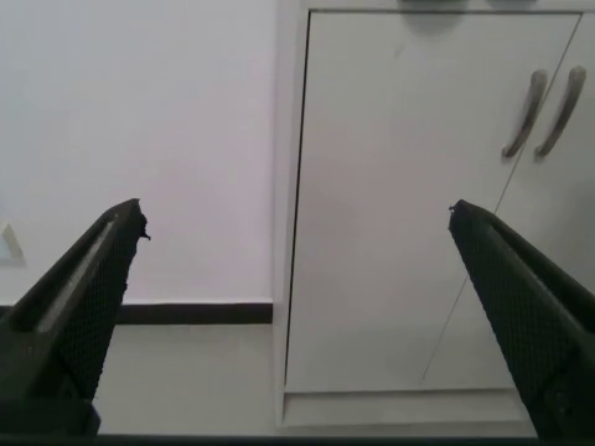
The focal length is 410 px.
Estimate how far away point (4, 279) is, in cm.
96.7
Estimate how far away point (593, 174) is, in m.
0.518
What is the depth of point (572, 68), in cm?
43.4
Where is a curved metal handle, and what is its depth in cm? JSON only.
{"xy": [538, 79], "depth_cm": 43.1}
